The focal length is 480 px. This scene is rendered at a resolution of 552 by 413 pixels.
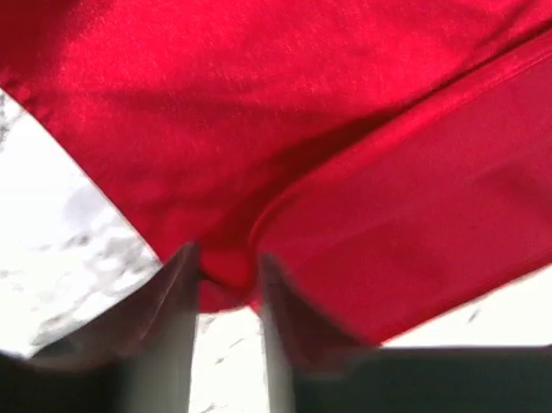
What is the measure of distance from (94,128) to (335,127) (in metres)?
0.085

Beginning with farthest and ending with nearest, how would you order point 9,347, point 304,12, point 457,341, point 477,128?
point 457,341, point 9,347, point 477,128, point 304,12

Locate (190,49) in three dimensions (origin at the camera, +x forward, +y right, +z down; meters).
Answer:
(0.155, -0.028, -0.052)

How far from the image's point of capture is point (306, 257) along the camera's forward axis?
0.196 meters

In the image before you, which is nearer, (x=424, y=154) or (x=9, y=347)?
(x=424, y=154)

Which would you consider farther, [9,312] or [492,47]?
[9,312]

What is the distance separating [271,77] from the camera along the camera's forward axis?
162 mm

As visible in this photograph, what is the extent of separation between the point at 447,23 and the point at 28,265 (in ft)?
0.588

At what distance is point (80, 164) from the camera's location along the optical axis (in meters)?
0.170

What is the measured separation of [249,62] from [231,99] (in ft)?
0.045

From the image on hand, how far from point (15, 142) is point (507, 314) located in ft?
0.711

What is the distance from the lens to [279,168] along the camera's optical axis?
178 millimetres

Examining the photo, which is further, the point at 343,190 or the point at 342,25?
the point at 343,190

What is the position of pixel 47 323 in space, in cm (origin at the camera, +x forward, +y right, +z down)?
(20.1, -9.9, 5.0)

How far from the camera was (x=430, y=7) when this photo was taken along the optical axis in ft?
0.515

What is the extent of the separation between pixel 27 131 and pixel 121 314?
10.3 cm

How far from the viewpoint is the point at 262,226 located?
0.187 meters

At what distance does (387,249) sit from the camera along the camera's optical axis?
19.9 cm

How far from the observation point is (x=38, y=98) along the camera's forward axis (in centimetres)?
15.7

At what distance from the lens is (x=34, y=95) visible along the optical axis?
157 millimetres

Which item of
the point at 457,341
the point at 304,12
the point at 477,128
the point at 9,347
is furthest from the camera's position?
the point at 457,341

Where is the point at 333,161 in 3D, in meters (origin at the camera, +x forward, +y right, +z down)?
(0.179, 0.021, -0.017)

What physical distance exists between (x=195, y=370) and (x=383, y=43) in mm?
161
